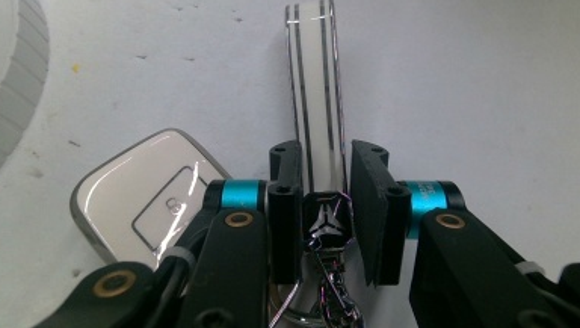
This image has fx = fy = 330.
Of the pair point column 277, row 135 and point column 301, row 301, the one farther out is point column 277, row 135.
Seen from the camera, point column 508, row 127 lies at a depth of 12.3 cm.
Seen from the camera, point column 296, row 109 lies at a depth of 10.6 cm.
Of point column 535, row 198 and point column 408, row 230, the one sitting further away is point column 535, row 198.
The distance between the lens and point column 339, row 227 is 8.9 cm.
